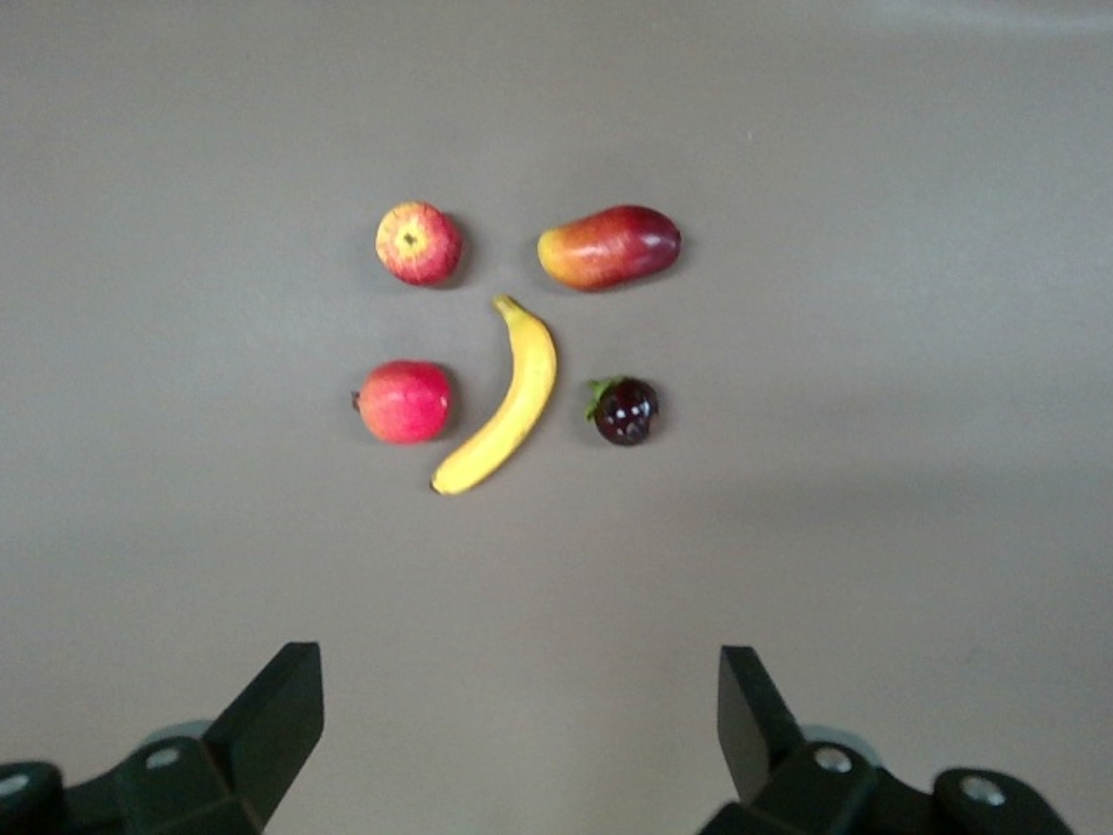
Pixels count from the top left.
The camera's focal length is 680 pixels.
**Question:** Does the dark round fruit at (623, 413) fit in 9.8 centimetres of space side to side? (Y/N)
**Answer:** Y

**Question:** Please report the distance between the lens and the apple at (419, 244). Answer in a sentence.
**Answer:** It's about 56.4 centimetres away.

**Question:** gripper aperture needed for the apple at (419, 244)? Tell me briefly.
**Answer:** About 6.9 centimetres, judging by the image.

